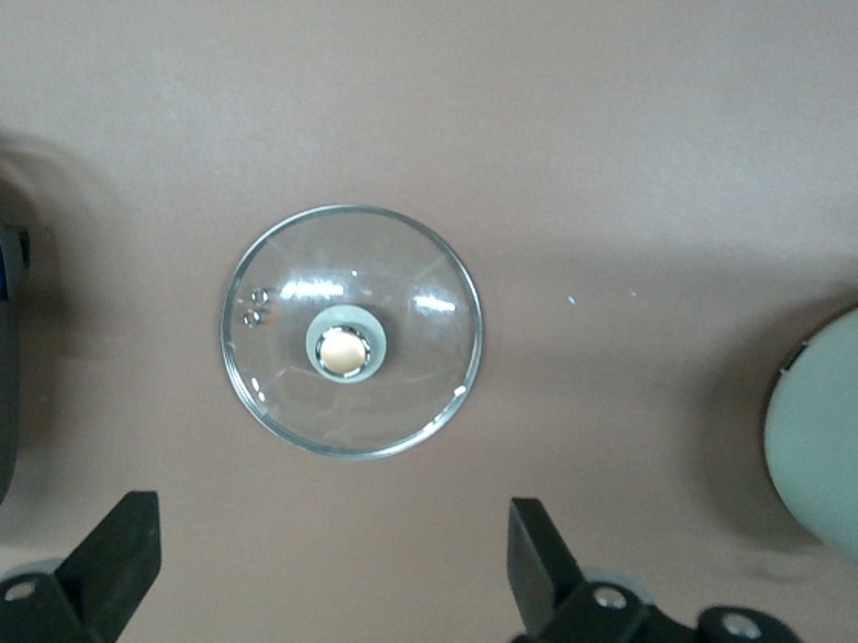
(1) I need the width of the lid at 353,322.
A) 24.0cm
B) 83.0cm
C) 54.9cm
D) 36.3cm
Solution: A) 24.0cm
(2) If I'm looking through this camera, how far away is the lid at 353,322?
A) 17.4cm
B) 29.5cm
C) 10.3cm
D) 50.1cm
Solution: D) 50.1cm
